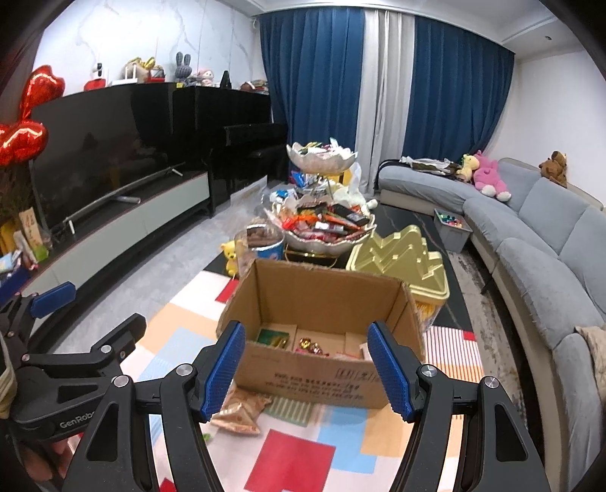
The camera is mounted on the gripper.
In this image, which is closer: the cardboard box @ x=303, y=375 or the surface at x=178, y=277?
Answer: The cardboard box @ x=303, y=375.
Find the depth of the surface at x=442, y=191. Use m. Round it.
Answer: 1.6 metres.
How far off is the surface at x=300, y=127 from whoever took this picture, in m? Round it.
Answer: 2.3 metres.
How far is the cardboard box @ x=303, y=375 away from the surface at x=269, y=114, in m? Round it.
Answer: 3.0 metres.
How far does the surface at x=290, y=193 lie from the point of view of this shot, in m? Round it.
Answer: 0.8 metres.
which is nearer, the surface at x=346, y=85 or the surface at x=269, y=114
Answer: The surface at x=346, y=85.
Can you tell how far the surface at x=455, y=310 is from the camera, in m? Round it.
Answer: 0.5 metres.
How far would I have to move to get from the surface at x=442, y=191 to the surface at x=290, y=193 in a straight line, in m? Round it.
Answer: 1.4 metres.
